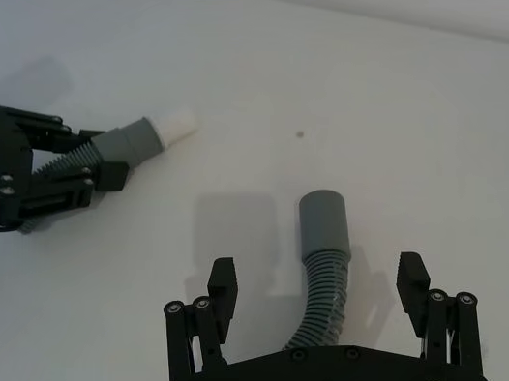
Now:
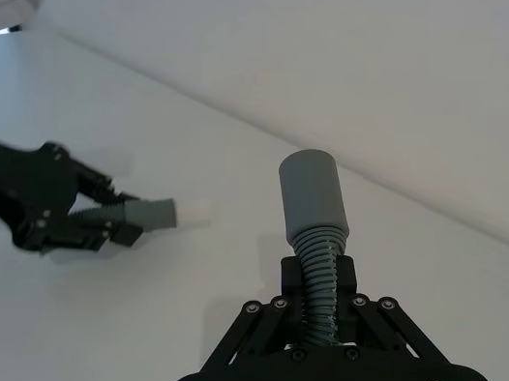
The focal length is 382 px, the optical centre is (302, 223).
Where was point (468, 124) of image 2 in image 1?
out of view
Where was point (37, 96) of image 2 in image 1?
out of view
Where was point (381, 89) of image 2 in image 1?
out of view
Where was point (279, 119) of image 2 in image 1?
out of view
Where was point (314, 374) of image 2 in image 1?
on the gripper
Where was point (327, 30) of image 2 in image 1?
out of view
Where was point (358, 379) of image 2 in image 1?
on the gripper
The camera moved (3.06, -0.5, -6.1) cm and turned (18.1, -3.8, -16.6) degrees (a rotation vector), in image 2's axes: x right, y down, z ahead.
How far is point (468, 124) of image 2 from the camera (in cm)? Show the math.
Same point in image 1: out of view, so can't triangulate
Estimated depth ≈ 39.1 cm
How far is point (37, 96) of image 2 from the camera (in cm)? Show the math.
Same point in image 1: out of view, so can't triangulate
Estimated depth ≈ 45.4 cm
